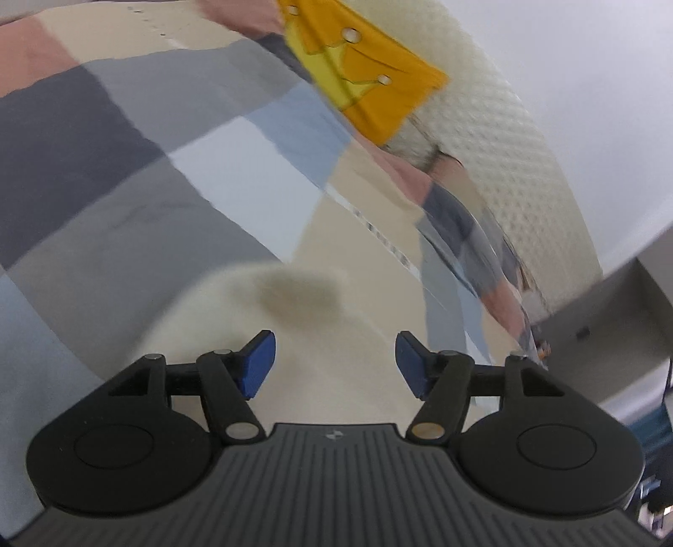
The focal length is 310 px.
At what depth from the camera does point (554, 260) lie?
1.141 meters

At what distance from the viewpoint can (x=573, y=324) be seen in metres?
1.336

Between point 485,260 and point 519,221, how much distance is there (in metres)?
0.419

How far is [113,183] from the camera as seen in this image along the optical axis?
0.199m

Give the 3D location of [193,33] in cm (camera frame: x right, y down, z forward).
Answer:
(-25.8, -42.4, 41.6)

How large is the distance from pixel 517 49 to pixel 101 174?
125.3 centimetres

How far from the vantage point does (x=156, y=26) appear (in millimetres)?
343

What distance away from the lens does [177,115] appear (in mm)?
295

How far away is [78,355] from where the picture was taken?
13.0 cm

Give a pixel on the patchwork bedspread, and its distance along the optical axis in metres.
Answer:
[126, 139], 0.225 metres

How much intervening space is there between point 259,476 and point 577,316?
1813 mm

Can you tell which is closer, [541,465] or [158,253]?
[541,465]

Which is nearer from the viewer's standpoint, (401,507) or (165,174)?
(401,507)

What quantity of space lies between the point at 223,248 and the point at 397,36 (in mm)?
929

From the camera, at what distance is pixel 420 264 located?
1.970ft

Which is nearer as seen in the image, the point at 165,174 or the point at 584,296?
the point at 165,174

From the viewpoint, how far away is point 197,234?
0.816 feet

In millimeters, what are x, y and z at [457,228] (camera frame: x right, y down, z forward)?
(318, -102, 790)
